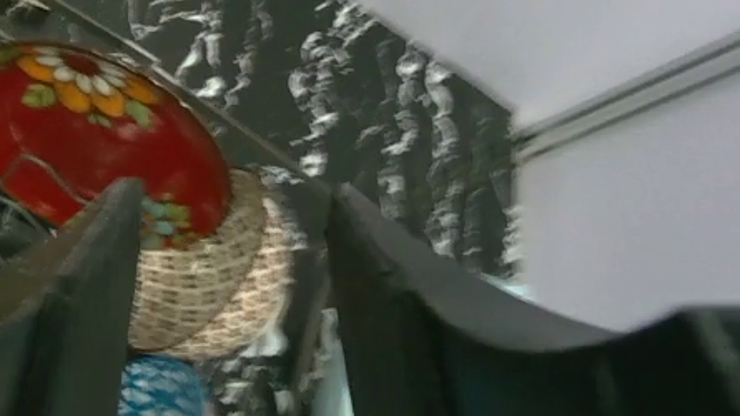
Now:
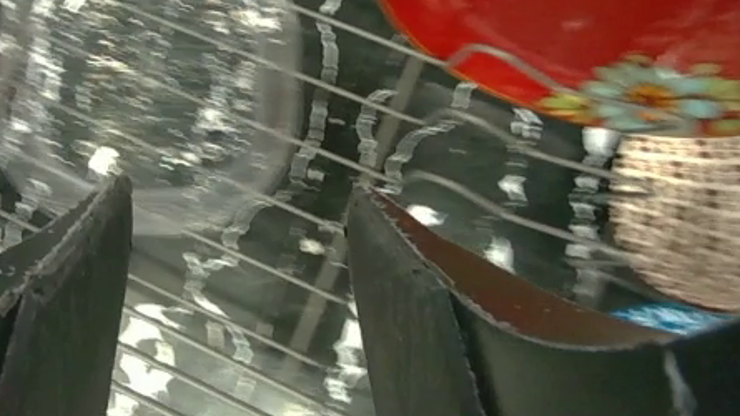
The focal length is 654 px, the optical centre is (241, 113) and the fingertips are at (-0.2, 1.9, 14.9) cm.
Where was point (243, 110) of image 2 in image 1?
out of view
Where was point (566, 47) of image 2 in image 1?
[85, 171]
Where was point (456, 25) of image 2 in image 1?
[12, 145]
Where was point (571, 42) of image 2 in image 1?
[89, 168]
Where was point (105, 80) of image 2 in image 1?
out of view
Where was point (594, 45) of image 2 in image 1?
[103, 172]
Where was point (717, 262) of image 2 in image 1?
[171, 336]
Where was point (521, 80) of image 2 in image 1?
[53, 191]
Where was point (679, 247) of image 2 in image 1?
[149, 326]
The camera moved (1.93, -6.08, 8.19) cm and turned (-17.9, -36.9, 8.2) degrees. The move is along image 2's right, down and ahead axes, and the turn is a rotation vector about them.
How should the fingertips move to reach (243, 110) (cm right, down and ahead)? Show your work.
Match in image 1: out of view, so can't triangulate
Depth by eye: about 33.9 cm
Right of the camera = (x - centre x) * depth / focal length = (243 - 241) * 33.9 / 654 = 0.1 cm
Down from the camera = (y - centre y) * depth / focal length = (110 - 113) * 33.9 / 654 = -0.2 cm
From the fingertips = (right, down, depth) - fingertips = (0.1, -0.2, 33.9) - (-0.2, 1.9, 14.9) = (0.3, -2.1, 19.0) cm
Between the fingers? no
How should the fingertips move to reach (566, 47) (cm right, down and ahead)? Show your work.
Match in image 1: (85, 171)
Lens distortion: small
Corrected for the turn = (85, 171) rotated by (17.9, 36.9, -8.2) degrees = (524, -56)
Disparity in y = -56 - 47 = -103 px
Pixels from centre = -56 - 113 = -169 px
Depth = (focal length * move down - pixels from centre * move ahead) / disparity = (654 * (-6.08) - (-169) * 8.19) / (-103) = (-3976.32 - (-1384.11)) / (-103) = -2592.21 / (-103) = 25.2 cm
Right of the camera: about 12.7 cm
Down from the camera: about -2.6 cm
From the fingertips = (right, down, depth) - fingertips = (12.7, -2.6, 25.2) - (-0.2, 1.9, 14.9) = (12.9, -4.5, 10.3) cm
Between the fingers? no
